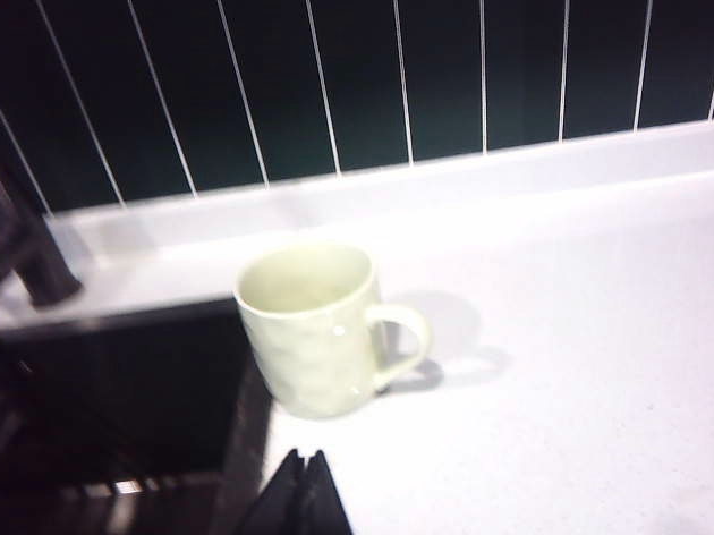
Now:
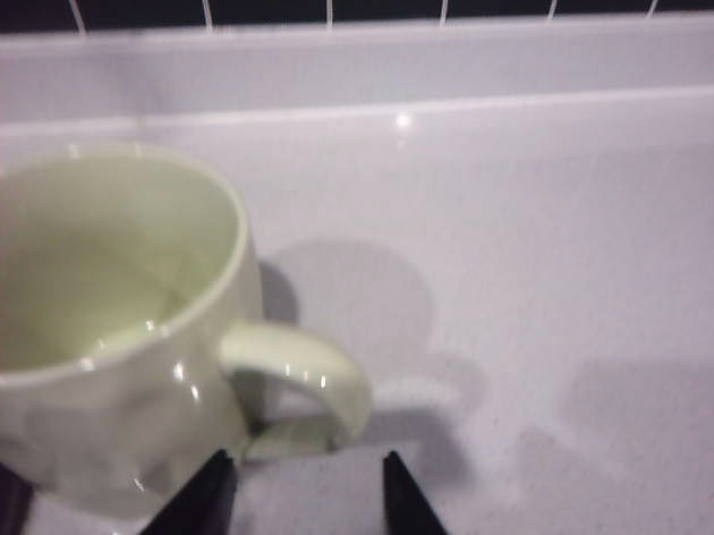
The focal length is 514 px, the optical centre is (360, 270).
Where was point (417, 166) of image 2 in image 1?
[473, 245]
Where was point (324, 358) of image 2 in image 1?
[409, 315]
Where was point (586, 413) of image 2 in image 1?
[569, 371]
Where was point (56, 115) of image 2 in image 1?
[249, 234]
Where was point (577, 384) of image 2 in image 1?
[566, 358]
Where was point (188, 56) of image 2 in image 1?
[326, 192]
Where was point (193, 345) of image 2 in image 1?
[355, 311]
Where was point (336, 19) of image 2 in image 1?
[416, 160]
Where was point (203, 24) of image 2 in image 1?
[334, 172]
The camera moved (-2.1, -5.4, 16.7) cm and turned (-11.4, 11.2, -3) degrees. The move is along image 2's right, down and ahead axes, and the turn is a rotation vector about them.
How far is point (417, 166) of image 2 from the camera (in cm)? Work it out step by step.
Match in image 1: (473, 245)
Lens distortion: small
Corrected for the turn = (473, 245) rotated by (11.4, -11.2, 3) degrees = (376, 145)
Disparity in x = 376 - 417 = -41 px
Pixels from centre = 376 - 360 = 16 px
Depth = (focal length · move right - pixels from centre · move ahead) / disparity = (514 · (-2.1) - 16 · 16.7) / (-41) = (-1079.4 - 267.2) / (-41) = -1346.6 / (-41) = 32.8 cm
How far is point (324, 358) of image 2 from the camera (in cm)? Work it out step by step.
Match in image 1: (409, 315)
Lens distortion: small
Corrected for the turn = (409, 315) rotated by (11.4, -11.2, 3) degrees = (308, 212)
Disparity in y = 212 - 358 = -146 px
Pixels from centre = 212 - 270 = -58 px
Depth = (focal length · move down - pixels from centre · move ahead) / disparity = (514 · (-5.4) - (-58) · 16.7) / (-146) = (-2775.6 - (-968.6)) / (-146) = -1807 / (-146) = 12.4 cm
